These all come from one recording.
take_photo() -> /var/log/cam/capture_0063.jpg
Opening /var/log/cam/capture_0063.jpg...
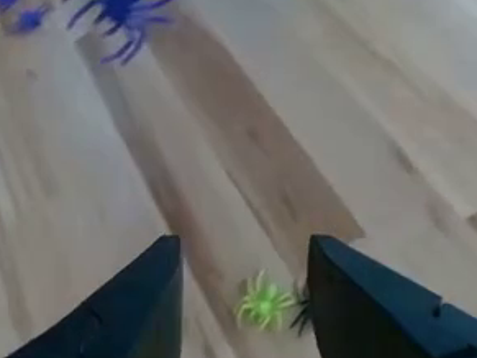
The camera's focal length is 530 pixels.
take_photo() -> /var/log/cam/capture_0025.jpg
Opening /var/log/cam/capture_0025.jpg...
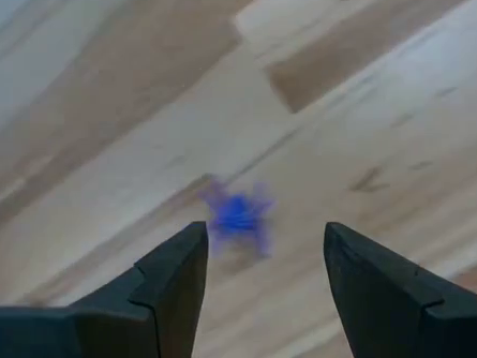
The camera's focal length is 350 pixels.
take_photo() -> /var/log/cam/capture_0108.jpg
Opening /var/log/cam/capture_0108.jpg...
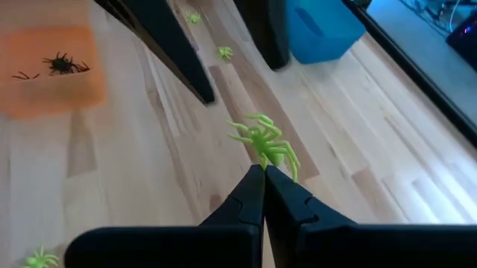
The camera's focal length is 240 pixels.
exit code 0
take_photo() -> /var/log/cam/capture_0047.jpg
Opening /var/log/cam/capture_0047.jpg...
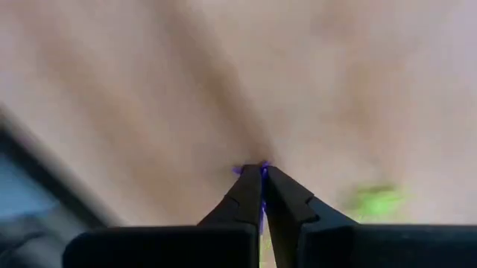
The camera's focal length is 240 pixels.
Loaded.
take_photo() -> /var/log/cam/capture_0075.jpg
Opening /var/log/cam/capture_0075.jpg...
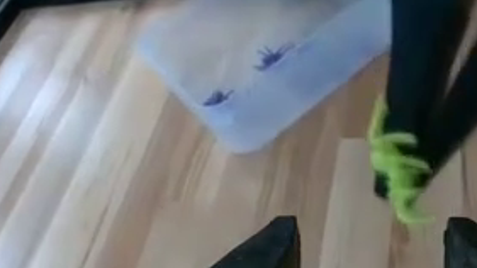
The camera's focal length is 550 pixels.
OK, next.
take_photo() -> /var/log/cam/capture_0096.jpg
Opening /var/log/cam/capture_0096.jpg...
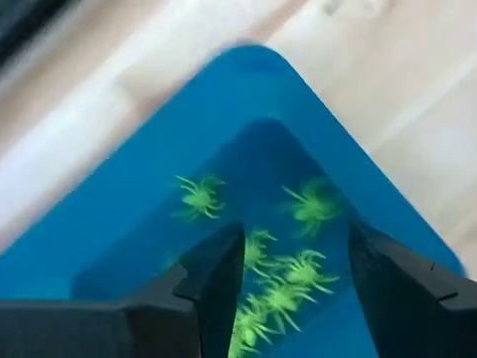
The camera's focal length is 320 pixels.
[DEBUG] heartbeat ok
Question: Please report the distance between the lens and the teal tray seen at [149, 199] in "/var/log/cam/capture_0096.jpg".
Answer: 187 mm

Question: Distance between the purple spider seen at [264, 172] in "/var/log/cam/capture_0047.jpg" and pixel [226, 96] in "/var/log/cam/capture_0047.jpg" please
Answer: 34 mm

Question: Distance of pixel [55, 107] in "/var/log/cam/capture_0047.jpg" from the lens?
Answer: 97 mm

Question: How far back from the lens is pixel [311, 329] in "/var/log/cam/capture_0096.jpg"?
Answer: 174 mm

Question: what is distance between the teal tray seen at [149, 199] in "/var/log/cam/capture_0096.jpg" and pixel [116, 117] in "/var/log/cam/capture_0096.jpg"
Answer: 55 mm

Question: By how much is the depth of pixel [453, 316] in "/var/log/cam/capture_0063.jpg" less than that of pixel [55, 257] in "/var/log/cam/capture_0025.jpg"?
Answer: 88 mm

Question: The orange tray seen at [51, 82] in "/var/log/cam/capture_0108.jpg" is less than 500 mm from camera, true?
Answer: Yep

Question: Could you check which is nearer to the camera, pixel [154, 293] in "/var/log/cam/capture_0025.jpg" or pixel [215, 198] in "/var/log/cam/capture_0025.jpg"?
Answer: Pixel [154, 293] in "/var/log/cam/capture_0025.jpg"

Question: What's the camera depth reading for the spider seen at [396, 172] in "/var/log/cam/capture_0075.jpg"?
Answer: 132 mm

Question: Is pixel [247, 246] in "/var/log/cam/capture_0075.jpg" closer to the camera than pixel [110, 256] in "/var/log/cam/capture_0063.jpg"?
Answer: Yep

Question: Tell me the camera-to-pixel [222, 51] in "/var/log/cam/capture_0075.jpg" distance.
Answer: 522 mm

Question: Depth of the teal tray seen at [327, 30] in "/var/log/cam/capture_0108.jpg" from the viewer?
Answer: 515 mm

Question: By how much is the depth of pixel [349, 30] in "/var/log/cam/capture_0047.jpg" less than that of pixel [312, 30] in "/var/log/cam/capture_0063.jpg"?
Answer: 263 mm

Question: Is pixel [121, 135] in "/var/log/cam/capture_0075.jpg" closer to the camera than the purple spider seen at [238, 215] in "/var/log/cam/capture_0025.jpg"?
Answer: Nope

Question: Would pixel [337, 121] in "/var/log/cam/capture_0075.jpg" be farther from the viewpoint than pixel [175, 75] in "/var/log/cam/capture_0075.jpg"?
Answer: Nope

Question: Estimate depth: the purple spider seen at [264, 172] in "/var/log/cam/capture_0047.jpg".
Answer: 98 mm

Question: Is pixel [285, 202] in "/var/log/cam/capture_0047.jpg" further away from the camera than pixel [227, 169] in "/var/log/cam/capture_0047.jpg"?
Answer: Nope

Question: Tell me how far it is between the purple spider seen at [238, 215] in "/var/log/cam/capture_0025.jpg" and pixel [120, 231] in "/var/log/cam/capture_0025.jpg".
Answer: 54 mm

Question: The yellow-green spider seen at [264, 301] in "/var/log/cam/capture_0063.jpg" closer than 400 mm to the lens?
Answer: Yep

